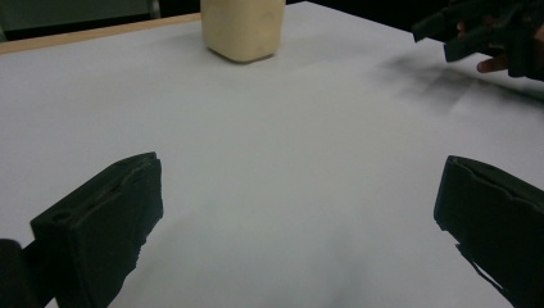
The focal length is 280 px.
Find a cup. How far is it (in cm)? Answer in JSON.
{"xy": [241, 26], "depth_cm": 31.5}
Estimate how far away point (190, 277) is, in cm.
14.5
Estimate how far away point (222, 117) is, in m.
0.258
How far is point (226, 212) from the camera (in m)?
0.179
